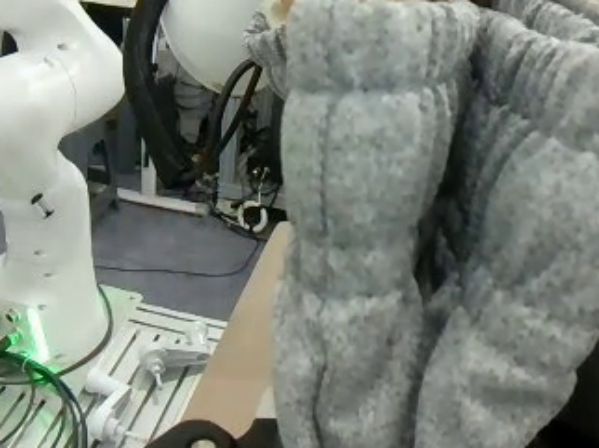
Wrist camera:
(1) Work out how far the point at (86,114) is from the camera's viewpoint. I need it in inches.
Solution: 29.5 in
(2) Distance of the point at (185,216) from the lens in inches?
Solution: 105.2 in
(3) How much farther away does the point at (173,289) sit than the point at (10,75) in inches?
Solution: 63.1 in
(4) Measure the straight-line distance from the point at (10,75) to the point at (64,173). I need it in inches.
Solution: 5.2 in
(5) Camera distance of the point at (66,383) in inches?
Solution: 31.3 in
